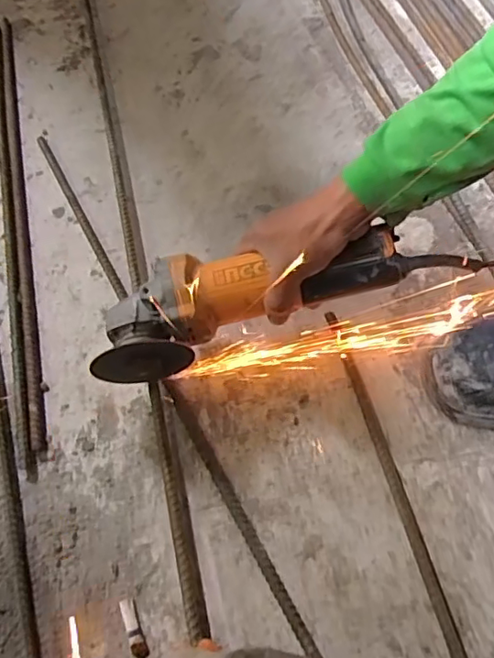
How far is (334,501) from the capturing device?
0.488 meters

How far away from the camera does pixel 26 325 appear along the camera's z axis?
575 millimetres

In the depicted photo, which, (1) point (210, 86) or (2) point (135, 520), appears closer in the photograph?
(2) point (135, 520)

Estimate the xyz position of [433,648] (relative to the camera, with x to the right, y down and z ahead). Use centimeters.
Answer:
(14.1, 24.2, 44.0)

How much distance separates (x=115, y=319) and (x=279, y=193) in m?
0.275

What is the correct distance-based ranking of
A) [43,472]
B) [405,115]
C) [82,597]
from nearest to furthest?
[405,115]
[82,597]
[43,472]

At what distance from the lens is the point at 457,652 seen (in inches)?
16.71

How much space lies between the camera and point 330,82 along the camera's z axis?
0.743 m

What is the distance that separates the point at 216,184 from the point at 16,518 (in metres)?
0.413

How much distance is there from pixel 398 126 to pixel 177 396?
0.303 meters

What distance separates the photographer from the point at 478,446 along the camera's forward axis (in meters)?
0.512

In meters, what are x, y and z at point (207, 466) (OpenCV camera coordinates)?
(-0.035, 0.122, 0.503)

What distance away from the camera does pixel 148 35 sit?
0.797 meters

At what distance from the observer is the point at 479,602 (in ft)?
1.488

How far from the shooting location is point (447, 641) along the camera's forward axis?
0.431 metres

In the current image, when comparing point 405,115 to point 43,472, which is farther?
point 43,472

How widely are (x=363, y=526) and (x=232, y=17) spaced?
0.708 metres

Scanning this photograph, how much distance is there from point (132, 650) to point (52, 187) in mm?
497

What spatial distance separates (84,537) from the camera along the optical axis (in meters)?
0.480

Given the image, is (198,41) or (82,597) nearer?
(82,597)

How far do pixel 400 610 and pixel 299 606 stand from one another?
0.263 ft

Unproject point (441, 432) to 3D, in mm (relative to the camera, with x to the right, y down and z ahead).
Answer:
(176, 93, 519)

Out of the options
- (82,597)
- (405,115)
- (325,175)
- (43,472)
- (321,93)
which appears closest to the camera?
(405,115)
